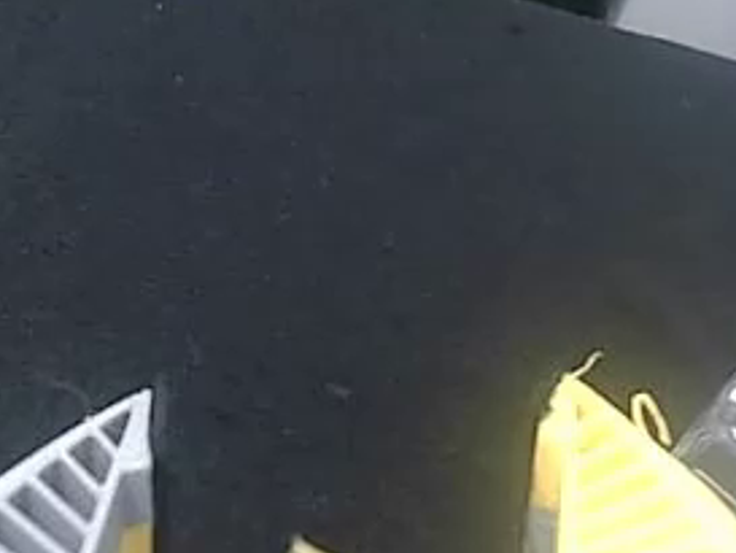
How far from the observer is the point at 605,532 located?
115 mm

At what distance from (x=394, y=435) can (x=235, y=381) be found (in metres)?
0.04

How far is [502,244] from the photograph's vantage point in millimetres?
335

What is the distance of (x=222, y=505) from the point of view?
0.812 ft

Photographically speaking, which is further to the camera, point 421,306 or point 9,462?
point 421,306

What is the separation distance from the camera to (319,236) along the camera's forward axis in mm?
315

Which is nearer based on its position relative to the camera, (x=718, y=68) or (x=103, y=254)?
(x=103, y=254)

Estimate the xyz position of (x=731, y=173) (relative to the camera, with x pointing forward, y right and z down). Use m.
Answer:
(0.395, 0.115, -0.033)

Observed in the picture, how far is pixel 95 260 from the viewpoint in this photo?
11.17 inches

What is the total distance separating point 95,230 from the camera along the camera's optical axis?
291mm

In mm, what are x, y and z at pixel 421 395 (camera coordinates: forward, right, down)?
(287, 12, 27)

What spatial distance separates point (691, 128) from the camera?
409 mm

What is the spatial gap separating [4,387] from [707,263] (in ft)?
0.67

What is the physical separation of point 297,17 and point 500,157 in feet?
0.26

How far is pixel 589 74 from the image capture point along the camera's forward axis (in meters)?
0.41

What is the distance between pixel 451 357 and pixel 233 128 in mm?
91

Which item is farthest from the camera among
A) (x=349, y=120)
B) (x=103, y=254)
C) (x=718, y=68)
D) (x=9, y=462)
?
(x=718, y=68)

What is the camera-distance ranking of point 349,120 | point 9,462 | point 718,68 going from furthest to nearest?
point 718,68, point 349,120, point 9,462

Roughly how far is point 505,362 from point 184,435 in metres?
0.09

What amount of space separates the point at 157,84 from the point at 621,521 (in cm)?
25.0

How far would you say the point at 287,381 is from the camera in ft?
0.91

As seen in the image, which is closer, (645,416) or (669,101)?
(645,416)

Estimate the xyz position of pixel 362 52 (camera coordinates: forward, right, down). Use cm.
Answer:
(38.3, -0.2, -7.0)
